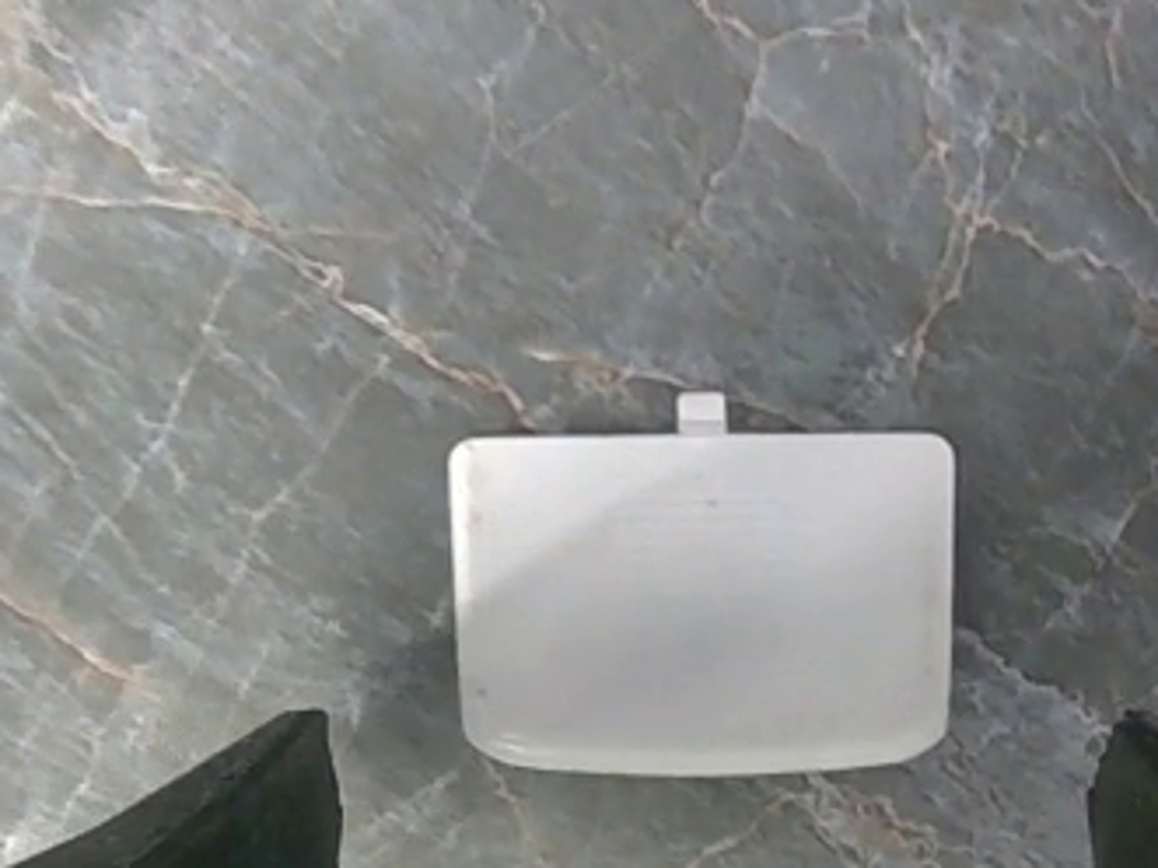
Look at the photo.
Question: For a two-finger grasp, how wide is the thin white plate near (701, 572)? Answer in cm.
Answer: 5.0 cm

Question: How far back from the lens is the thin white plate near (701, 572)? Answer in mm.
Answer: 153 mm

